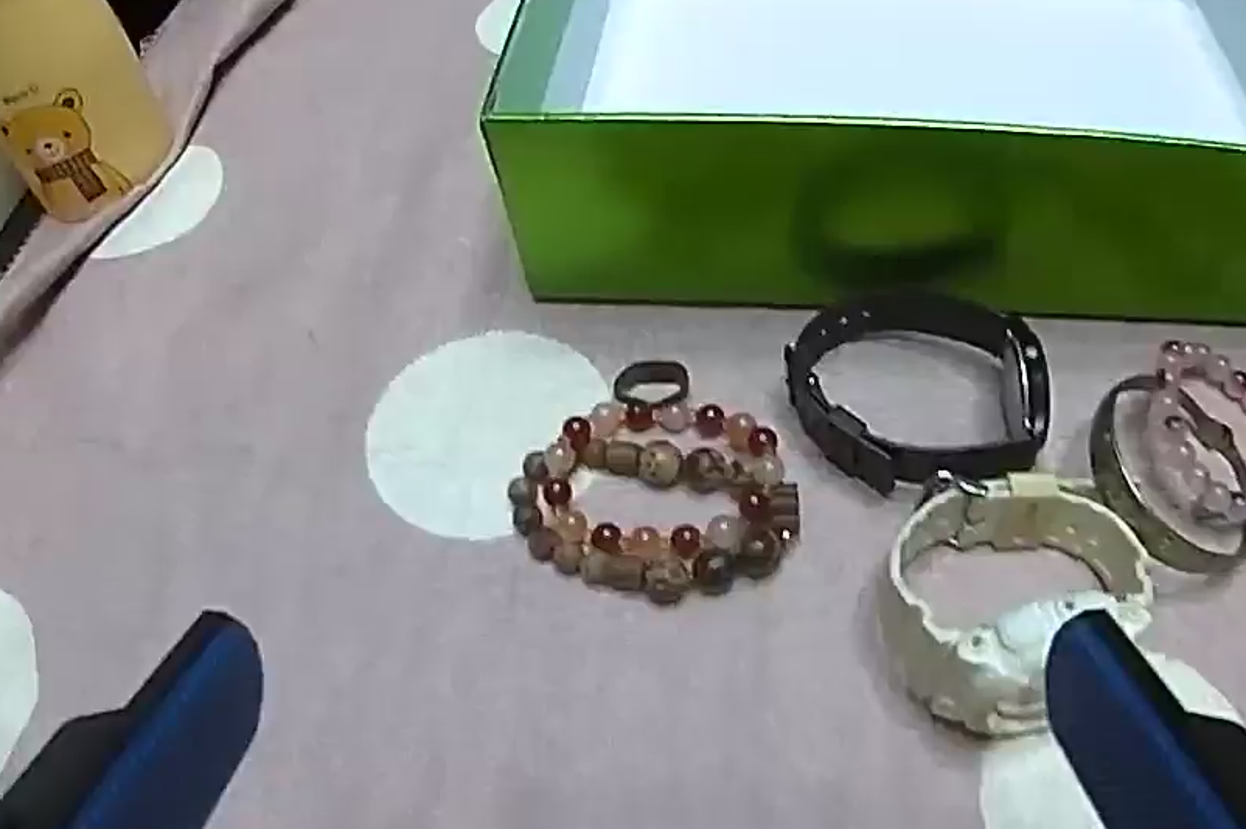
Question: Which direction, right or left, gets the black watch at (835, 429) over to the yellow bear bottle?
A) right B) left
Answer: B)

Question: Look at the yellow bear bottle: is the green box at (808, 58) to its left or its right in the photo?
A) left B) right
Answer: B)

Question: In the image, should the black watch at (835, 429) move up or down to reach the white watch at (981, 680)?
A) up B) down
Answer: B)

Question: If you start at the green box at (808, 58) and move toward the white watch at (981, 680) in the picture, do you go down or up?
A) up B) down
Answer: B)

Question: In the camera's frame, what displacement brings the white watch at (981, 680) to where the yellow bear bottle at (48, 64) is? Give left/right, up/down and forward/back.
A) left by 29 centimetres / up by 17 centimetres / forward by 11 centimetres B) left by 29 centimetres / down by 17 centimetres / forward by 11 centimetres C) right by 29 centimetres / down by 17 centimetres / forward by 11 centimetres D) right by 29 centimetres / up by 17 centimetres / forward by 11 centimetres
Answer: A)

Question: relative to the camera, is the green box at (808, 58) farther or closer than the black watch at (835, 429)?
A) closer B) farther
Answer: B)

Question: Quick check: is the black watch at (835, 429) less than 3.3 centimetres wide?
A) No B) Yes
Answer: A)

